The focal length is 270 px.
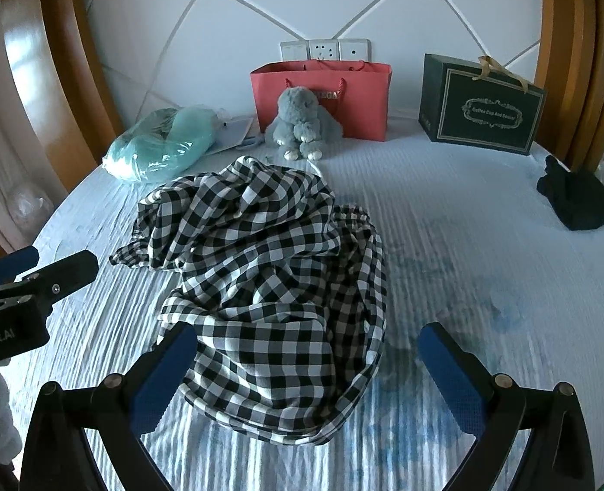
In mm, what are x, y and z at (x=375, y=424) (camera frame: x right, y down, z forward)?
(64, 159, 193)

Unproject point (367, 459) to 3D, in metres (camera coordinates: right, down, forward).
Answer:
(0.055, 0.185, 0.171)

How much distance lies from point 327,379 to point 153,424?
5.70 inches

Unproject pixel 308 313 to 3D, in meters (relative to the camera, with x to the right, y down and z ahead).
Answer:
(0.005, 0.051, 0.197)

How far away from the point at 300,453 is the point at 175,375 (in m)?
0.169

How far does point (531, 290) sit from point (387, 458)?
10.79 inches

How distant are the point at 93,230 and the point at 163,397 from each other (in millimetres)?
521

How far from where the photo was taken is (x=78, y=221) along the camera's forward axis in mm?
459

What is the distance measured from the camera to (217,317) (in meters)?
0.194

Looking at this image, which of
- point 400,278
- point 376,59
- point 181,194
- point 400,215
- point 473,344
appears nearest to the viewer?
point 181,194

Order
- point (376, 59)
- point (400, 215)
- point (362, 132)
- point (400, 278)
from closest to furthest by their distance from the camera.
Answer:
point (400, 278) → point (400, 215) → point (362, 132) → point (376, 59)

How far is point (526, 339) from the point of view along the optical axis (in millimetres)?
214

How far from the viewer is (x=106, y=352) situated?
0.840ft

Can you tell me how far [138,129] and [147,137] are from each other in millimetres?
86

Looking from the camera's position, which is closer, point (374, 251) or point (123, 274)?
point (374, 251)

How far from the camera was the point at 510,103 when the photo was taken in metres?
0.369

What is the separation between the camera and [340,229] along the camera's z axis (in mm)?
293

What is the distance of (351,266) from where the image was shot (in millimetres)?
273

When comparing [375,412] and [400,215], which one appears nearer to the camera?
[375,412]

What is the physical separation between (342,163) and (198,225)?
1.065 feet

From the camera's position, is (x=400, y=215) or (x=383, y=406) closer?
(x=383, y=406)

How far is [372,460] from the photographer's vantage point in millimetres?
170

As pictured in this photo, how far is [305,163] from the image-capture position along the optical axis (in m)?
0.459
